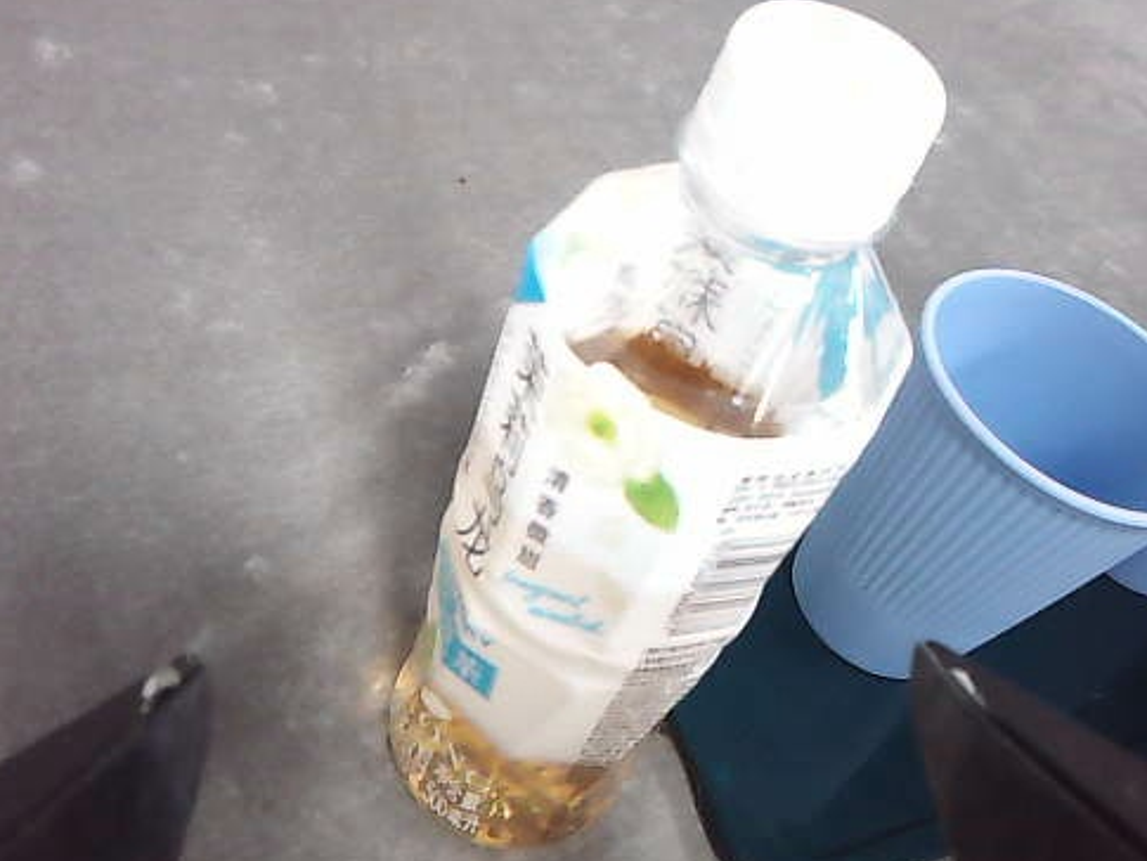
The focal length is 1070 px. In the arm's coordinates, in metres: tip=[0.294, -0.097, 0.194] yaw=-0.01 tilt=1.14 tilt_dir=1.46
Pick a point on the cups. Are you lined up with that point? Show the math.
Cups: at (1020, 469)
Going straight down, the gripper lands: below the image
Error right in the image: about 0.117 m
Error up in the image: about 0.100 m
Image right, in the arm's axes = (cos(yaw), sin(yaw)) = (cos(-0.01), sin(-0.01)) = (1.000, -0.010)
Image up, in the arm's axes = (-sin(yaw), cos(yaw)) = (0.010, 1.000)
Move = error right * image right + error up * image up = 0.117 * (1.000, -0.010) + 0.100 * (0.010, 1.000) = (0.118, 0.099) m
New position = tip + move = (0.294, -0.097) + (0.118, 0.099) = (0.412, 0.002) m
Length of the move = sqrt(0.118^2 + 0.099^2) = 0.154 m
Lined up (within 0.02 m)? 0.154 >= 0.02, so no
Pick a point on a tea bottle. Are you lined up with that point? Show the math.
Tea bottle: at (642, 493)
Going straight down, the gripper lands: below the image
Error right in the image: about 0.014 m
Error up in the image: about 0.040 m
Image right, in the arm's axes = (cos(yaw), sin(yaw)) = (cos(-0.01), sin(-0.01)) = (1.000, -0.010)
Image up, in the arm's axes = (-sin(yaw), cos(yaw)) = (0.010, 1.000)
Move = error right * image right + error up * image up = 0.014 * (1.000, -0.010) + 0.040 * (0.010, 1.000) = (0.014, 0.040) m
New position = tip + move = (0.294, -0.097) + (0.014, 0.040) = (0.308, -0.057) m
Length of the move = sqrt(0.014^2 + 0.040^2) = 0.042 m
Lined up (within 0.02 m)? 0.042 >= 0.02, so no
